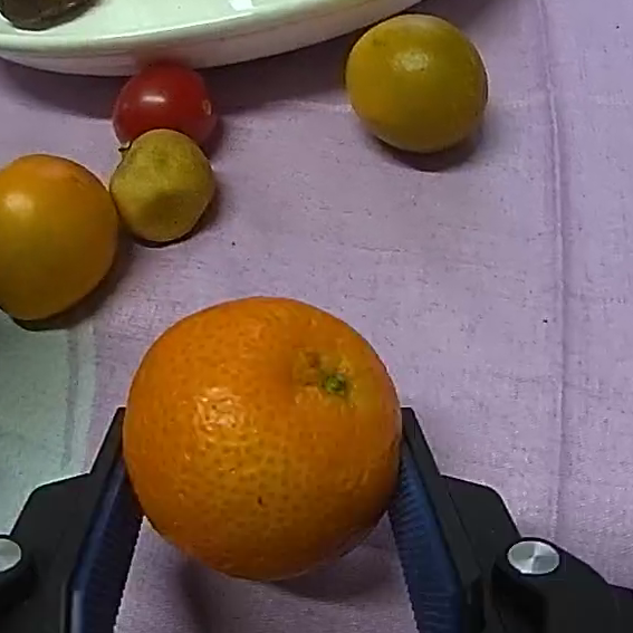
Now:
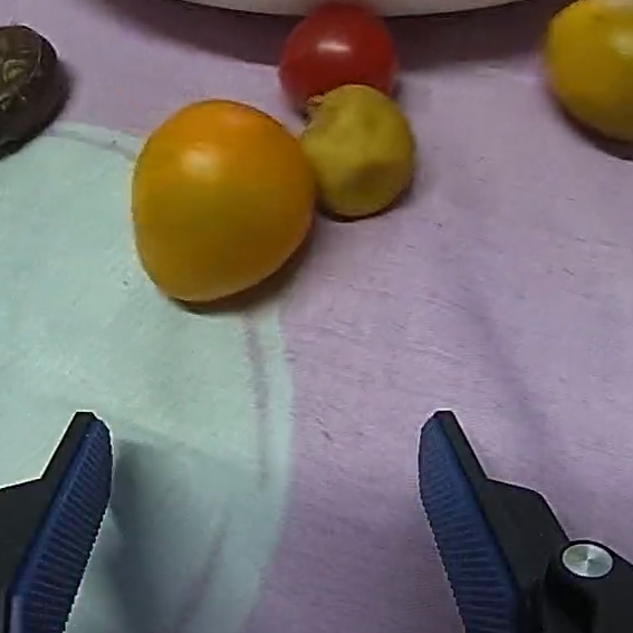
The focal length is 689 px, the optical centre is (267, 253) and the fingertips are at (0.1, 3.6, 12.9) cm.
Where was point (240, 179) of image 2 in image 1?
[48, 218]
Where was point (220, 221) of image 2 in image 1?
[34, 254]
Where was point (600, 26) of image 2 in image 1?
[381, 49]
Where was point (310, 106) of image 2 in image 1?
[126, 152]
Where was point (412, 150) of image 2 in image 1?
[212, 181]
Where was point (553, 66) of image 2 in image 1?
[351, 93]
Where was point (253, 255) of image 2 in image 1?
[67, 279]
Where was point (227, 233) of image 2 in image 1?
[40, 263]
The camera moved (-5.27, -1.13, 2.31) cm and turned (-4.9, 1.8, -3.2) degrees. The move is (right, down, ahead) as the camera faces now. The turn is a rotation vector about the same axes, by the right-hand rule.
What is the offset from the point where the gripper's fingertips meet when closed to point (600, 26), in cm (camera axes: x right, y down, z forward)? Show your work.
Same point in image 1: (381, 49)
Lens distortion: too large to triangulate
Estimated depth: about 14.7 cm
Right of the camera: about 8.1 cm
Down from the camera: about -5.5 cm
Offset = (right, down, depth) - fingertips = (8.1, -5.5, 14.7) - (0.1, 3.6, 12.9) = (8.0, -9.1, 1.8) cm
Is that point where the fingertips would close? no
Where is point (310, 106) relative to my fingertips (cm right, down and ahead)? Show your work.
Same point in image 1: (126, 152)
Lens distortion: small
Corrected for the turn = (126, 152) rotated by (4.9, -1.8, 3.2) degrees = (108, 81)
Disparity in x = 108 - 310 = -202 px
Pixels from centre = 108 - 267 = -159 px
Depth = (focal length * move right - pixels from centre * move ahead) / disparity = (689 * (-5.27) - (-159) * 2.31) / (-202) = (-3631.03 - (-367.29)) / (-202) = -3263.74 / (-202) = 16.2 cm
Right of the camera = (x - centre x) * depth / focal length = (310 - 267) * 16.2 / 689 = 1.0 cm
Down from the camera = (y - centre y) * depth / focal length = (106 - 253) * 16.2 / 689 = -3.5 cm
Offset = (right, down, depth) - fingertips = (1.0, -3.5, 16.2) - (0.1, 3.6, 12.9) = (0.9, -7.1, 3.3) cm
Is that point where the fingertips would close? no
